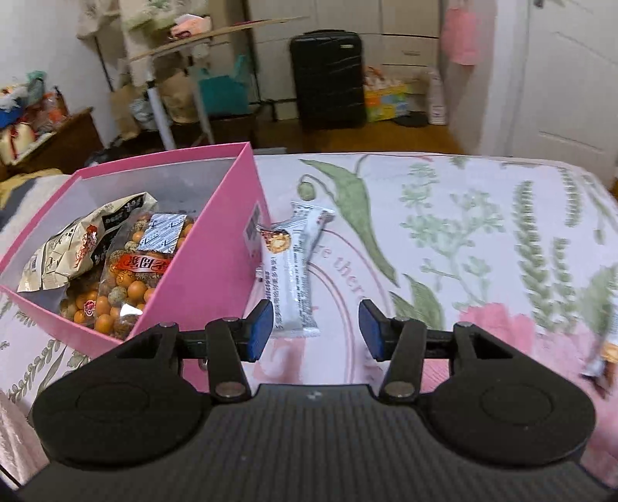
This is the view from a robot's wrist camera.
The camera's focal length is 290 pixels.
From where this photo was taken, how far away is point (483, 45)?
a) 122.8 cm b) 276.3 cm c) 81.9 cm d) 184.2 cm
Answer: c)
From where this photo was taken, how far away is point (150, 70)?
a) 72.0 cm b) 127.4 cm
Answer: a)
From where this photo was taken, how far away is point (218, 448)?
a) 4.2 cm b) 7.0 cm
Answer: a)
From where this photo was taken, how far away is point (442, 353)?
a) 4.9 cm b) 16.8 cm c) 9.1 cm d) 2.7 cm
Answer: c)
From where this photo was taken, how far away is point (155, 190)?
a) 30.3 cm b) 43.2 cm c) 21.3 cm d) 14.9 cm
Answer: a)
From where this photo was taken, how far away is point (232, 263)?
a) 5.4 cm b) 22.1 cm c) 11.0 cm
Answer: b)
